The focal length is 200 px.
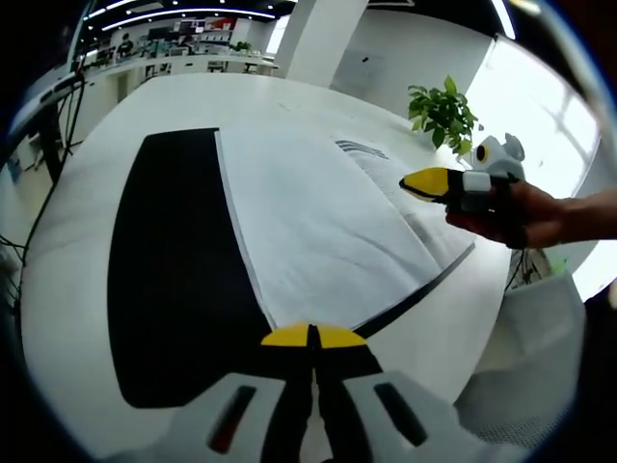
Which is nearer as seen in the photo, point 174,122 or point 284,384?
point 284,384

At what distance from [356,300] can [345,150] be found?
9.86 inches

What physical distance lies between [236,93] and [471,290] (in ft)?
2.157

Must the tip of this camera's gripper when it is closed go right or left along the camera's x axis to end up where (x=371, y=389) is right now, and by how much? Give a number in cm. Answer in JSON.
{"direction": "right", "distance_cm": 1.7}

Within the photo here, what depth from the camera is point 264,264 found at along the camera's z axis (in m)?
0.141

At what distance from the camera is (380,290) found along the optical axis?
15.5 centimetres

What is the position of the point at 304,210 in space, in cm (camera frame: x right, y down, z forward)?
(-0.6, -1.9, 19.0)

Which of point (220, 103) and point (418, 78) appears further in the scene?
point (418, 78)

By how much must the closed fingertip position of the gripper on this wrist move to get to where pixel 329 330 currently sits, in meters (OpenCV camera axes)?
(0.006, -0.006, -0.017)

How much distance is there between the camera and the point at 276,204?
0.185 meters

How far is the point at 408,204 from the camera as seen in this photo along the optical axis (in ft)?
0.863

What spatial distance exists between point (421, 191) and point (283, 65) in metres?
2.957

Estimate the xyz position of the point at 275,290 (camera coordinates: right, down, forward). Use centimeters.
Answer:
(-2.4, 4.0, 13.1)

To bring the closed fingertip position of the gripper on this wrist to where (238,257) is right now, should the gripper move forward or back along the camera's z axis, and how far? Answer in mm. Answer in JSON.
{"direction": "forward", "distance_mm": 25}

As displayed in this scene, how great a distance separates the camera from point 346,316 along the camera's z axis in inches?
5.23

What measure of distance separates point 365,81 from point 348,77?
14.94 inches

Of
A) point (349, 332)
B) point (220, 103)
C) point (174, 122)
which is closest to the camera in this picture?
point (349, 332)

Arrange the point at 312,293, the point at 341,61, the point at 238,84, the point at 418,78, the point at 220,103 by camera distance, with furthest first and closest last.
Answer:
the point at 341,61 → the point at 418,78 → the point at 238,84 → the point at 220,103 → the point at 312,293

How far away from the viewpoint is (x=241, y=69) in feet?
11.036

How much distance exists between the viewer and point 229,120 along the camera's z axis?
0.291m

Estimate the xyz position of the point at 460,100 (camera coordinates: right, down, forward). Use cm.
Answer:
(68.0, -59.3, 58.5)

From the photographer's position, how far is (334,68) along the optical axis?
2247 mm

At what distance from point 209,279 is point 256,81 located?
0.798 metres

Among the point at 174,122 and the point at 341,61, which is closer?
the point at 174,122

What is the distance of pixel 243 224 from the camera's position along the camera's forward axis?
15.9 centimetres

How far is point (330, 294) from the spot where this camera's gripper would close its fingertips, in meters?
0.031
